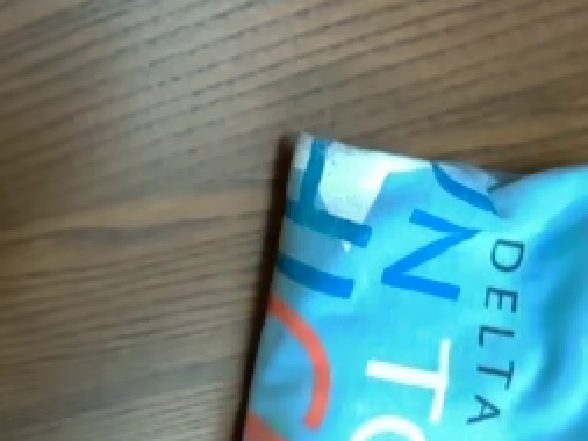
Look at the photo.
the spot at (535,360) camera range: 312 mm
depth reading for the spot at (531,196): 315 mm
the spot at (303,168) depth from viewpoint: 294 mm
the spot at (1,68) / the spot at (531,196) distance: 211 mm
the spot at (252,152) range from camera: 304 mm
measured depth of the spot at (1,68): 275 mm
sensor-to-spot at (400,147) distance: 319 mm
depth reading for the spot at (217,135): 299 mm
